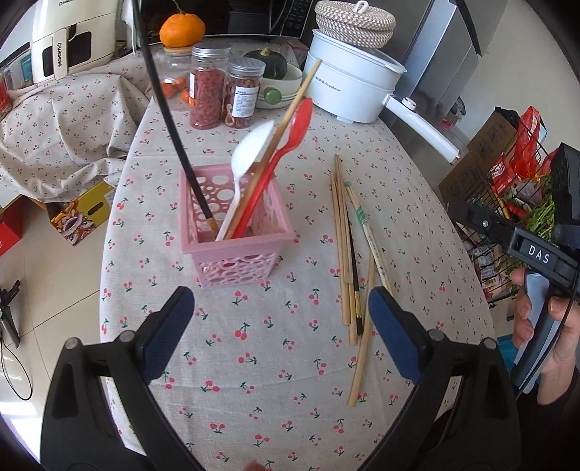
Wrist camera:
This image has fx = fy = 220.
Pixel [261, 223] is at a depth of 0.209 meters.
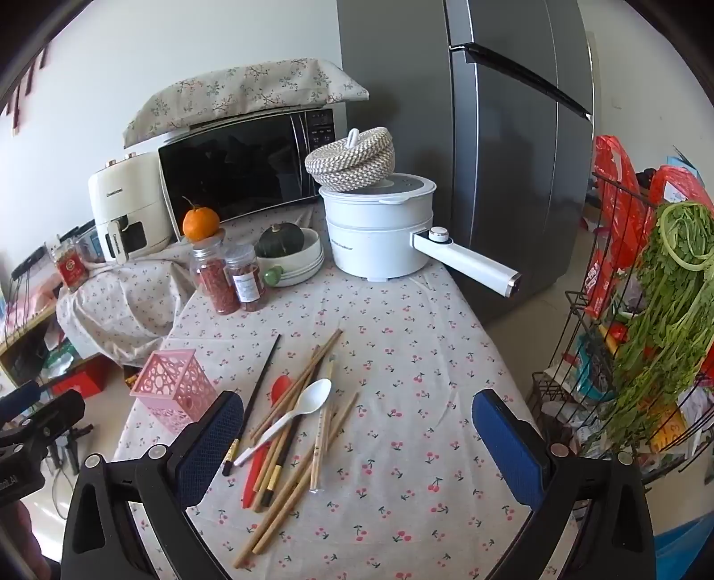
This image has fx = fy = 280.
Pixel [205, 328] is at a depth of 0.473 meters.
